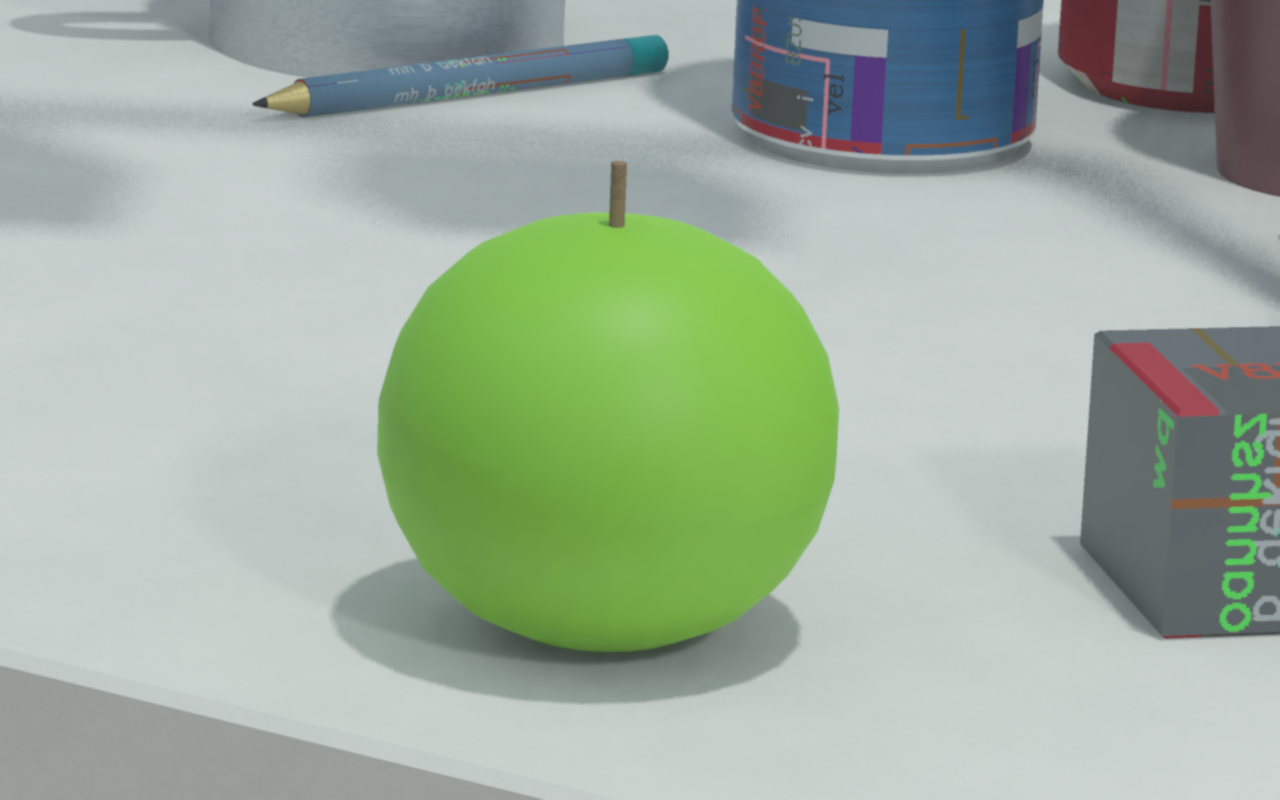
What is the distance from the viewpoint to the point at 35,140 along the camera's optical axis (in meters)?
1.128

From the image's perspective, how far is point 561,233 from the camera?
82.8cm

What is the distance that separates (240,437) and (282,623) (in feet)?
0.316

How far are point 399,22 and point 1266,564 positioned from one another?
377 millimetres

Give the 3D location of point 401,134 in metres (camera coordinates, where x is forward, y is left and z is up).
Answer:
(1.145, 0.051, 0.057)

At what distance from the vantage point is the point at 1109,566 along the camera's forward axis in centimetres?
88.3

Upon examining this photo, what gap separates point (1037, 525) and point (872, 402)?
72mm

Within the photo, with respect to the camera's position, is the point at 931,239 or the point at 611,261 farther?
the point at 931,239

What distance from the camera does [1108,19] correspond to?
3.897 feet

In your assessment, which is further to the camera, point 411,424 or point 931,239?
point 931,239

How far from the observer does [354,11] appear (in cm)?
118.2

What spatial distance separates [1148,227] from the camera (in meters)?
1.097

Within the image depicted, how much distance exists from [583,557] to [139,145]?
0.341 meters

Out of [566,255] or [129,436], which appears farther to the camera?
[129,436]

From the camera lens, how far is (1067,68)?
1.226 m

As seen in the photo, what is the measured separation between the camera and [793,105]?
44.44 inches

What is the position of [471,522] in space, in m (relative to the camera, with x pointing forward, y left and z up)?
(0.814, 0.026, -0.019)

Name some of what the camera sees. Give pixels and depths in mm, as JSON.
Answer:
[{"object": "pen", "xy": [469, 76], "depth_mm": 1173}]
